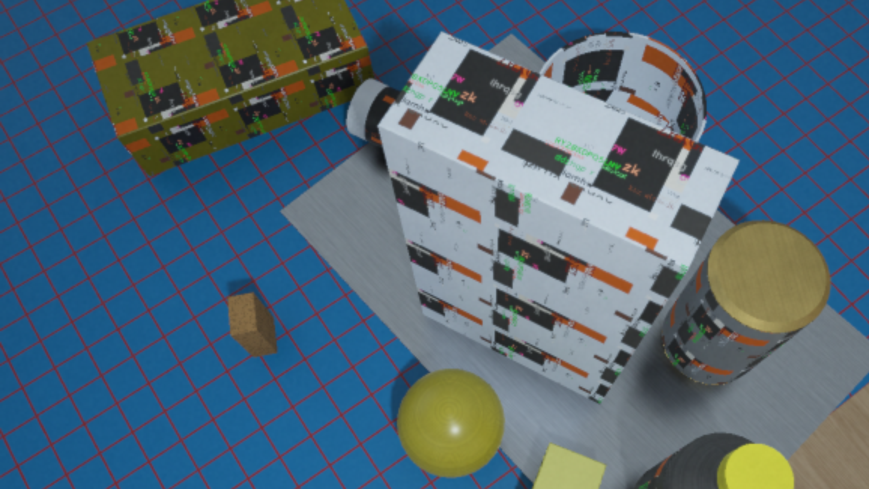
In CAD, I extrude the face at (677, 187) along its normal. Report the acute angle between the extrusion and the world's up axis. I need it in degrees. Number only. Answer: 0
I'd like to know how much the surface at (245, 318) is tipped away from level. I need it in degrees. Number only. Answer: 1
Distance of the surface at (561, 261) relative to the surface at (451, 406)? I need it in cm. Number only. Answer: 14
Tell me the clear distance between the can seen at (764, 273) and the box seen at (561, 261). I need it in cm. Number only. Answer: 2
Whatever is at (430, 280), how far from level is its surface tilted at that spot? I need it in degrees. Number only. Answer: 90
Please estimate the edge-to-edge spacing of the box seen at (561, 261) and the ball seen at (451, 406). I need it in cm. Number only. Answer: 3
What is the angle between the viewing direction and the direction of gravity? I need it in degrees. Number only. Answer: 25
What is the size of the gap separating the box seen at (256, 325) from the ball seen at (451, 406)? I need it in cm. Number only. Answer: 10
